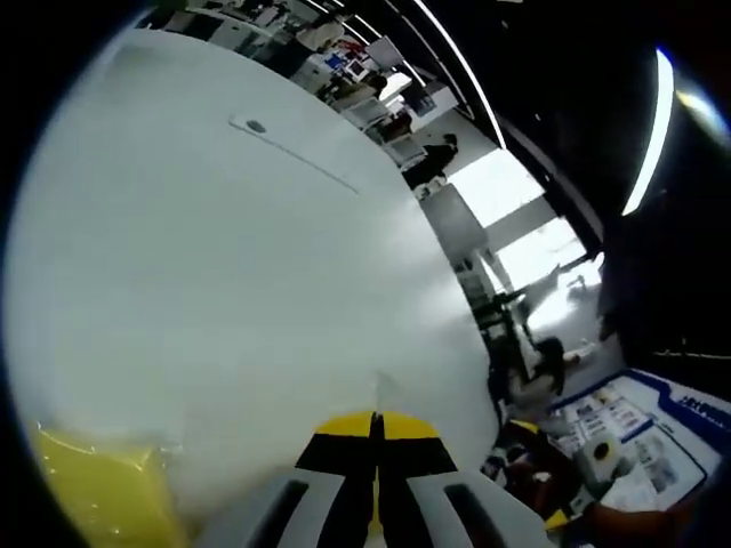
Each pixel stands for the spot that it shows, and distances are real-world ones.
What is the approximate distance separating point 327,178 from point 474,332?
21.41 inches

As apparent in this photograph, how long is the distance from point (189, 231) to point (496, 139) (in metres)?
6.17

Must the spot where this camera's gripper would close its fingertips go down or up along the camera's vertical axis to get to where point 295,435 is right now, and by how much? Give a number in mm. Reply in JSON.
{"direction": "down", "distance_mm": 49}

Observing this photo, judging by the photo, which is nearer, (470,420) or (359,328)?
(359,328)

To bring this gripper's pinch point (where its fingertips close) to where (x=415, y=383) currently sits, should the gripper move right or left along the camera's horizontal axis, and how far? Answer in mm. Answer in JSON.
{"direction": "right", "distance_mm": 50}

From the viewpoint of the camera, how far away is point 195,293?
13.5 cm

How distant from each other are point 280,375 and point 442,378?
27.6 cm

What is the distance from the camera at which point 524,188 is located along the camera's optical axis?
3985 millimetres

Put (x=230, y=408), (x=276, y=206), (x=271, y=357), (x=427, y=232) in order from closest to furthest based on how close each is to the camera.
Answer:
(x=230, y=408)
(x=271, y=357)
(x=276, y=206)
(x=427, y=232)

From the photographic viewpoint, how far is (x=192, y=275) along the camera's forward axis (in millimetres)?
138

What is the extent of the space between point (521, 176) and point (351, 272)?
5462 millimetres

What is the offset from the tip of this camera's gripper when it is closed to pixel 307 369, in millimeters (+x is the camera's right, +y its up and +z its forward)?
(-55, -8, 63)

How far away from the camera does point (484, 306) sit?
0.89 m

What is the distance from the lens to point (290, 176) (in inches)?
11.58

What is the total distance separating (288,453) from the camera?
0.443 feet

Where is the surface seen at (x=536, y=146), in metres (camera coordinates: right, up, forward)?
(2.792, 2.686, 2.957)

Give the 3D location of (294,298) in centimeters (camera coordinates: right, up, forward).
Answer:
(-7.6, 0.0, 21.0)

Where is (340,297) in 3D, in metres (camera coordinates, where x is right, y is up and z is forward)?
(-0.041, 0.001, 0.264)

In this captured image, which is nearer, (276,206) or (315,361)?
(315,361)

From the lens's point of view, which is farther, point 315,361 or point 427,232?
point 427,232

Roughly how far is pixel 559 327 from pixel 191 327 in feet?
14.68

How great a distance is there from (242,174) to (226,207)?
0.216 feet

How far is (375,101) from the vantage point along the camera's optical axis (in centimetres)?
186.3

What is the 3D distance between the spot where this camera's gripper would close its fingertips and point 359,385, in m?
0.10

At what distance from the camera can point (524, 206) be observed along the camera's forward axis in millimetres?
3996

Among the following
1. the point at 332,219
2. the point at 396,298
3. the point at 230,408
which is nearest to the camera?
the point at 230,408

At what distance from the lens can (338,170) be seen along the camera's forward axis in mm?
433
